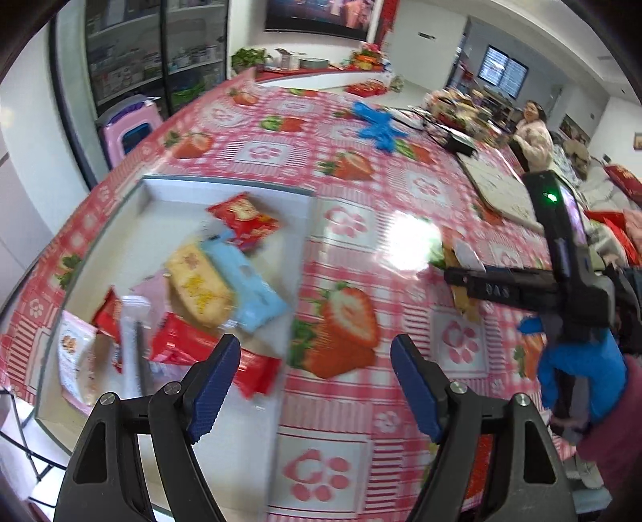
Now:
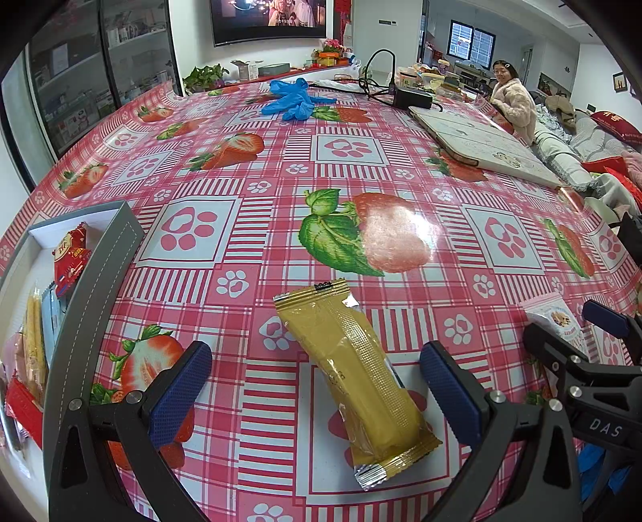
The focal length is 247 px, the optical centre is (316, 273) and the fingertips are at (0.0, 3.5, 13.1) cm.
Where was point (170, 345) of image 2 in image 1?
[359, 294]
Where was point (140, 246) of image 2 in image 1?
[310, 225]
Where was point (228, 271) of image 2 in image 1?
[383, 256]
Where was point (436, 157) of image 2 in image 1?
[476, 204]
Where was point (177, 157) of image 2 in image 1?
[301, 155]
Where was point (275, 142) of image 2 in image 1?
[380, 169]
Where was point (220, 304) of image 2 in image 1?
[386, 274]
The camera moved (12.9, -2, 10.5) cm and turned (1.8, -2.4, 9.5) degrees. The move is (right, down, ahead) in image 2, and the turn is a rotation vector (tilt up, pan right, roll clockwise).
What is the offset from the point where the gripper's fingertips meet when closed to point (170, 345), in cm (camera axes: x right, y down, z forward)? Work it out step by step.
In image 1: (359, 294)
Lens distortion: too large to triangulate
Depth ≈ 11.2 cm
Right of the camera ≈ -7.8 cm
Down from the camera ≈ 3.8 cm
From the fingertips = (right, down, depth) - fingertips = (-7.8, 3.8, 11.2) - (0.0, 3.5, 13.1) = (-7.8, 0.3, -1.9) cm
Would the fingertips close on that exact spot? no
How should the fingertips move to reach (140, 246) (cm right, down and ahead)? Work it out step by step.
In image 1: (310, 225)
Lens distortion: too large to triangulate
Depth ≈ 15.3 cm
Right of the camera ≈ -13.4 cm
Down from the camera ≈ -2.1 cm
From the fingertips = (right, down, depth) - fingertips = (-13.4, -2.1, 15.3) - (0.0, 3.5, 13.1) = (-13.4, -5.6, 2.2) cm
Would the fingertips close on that exact spot? no
